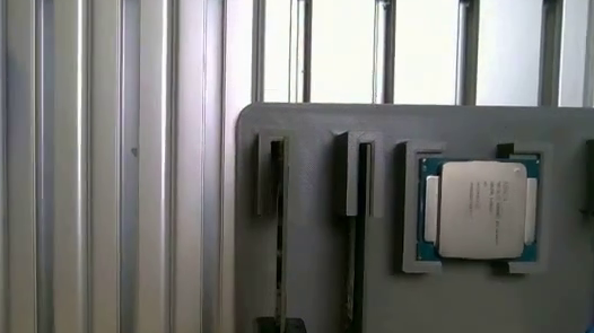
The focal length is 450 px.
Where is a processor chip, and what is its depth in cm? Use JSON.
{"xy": [482, 193], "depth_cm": 18.9}
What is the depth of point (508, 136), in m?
0.203
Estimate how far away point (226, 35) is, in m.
0.210
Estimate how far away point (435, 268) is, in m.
0.193
